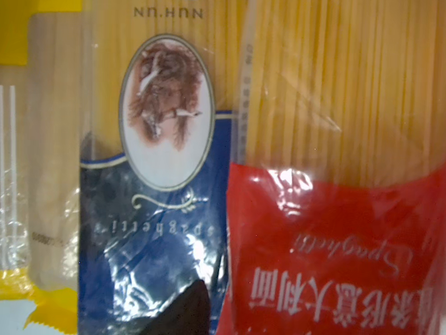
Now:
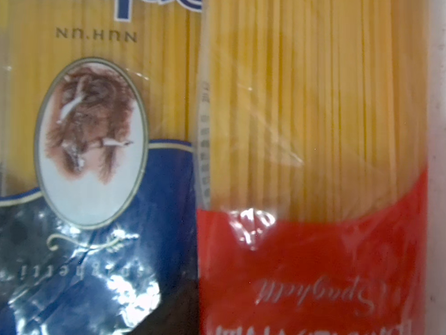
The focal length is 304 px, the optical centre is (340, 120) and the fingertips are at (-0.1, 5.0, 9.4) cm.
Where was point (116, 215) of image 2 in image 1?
[189, 179]
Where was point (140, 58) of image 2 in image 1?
[206, 34]
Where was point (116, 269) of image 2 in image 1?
[189, 227]
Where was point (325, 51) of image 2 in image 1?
[373, 20]
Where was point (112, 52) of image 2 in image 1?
[182, 28]
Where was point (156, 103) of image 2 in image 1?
[221, 76]
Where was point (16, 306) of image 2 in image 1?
[110, 255]
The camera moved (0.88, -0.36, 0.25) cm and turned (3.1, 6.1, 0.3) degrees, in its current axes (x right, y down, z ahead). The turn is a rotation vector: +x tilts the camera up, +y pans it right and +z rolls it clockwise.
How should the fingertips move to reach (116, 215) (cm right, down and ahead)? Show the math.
Match in image 1: (189, 179)
Lens distortion: small
Without the rotation = (189, 179) rotated by (-3.1, -6.1, -0.3) degrees = (144, 201)
Shift in x = 144 − 116 = 28 px
Pixels from centre = 144 − 340 = -196 px
Depth = (focal length × move right − pixels from centre × move ahead) ÷ shift = (304 × 0.88 − (-196) × 0.25) ÷ 28 = (267.52 − (-49)) ÷ 28 = 316.52 ÷ 28 = 11.3 cm
Right of the camera ≈ -8.3 cm
Down from the camera ≈ 3.3 cm
From the fingertips = (right, down, depth) − fingertips = (-8.3, 3.3, 11.3) − (-0.1, 5.0, 9.4) = (-8.2, -1.7, 1.9) cm
Between the fingers? no
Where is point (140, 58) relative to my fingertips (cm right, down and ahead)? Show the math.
Match in image 1: (206, 34)
Lens distortion: small
Without the rotation = (206, 34) rotated by (-3.1, -6.1, -0.3) degrees = (167, 48)
Shift in x = 167 − 140 = 27 px
Pixels from centre = 167 − 340 = -173 px
Depth = (focal length × move right − pixels from centre × move ahead) ÷ shift = (304 × 0.88 − (-173) × 0.25) ÷ 27 = (267.52 − (-43.25)) ÷ 27 = 310.77 ÷ 27 = 11.5 cm
Right of the camera ≈ -7.5 cm
Down from the camera ≈ -2.2 cm
From the fingertips = (right, down, depth) − fingertips = (-7.5, -2.2, 11.5) − (-0.1, 5.0, 9.4) = (-7.4, -7.2, 2.1) cm
Between the fingers? no
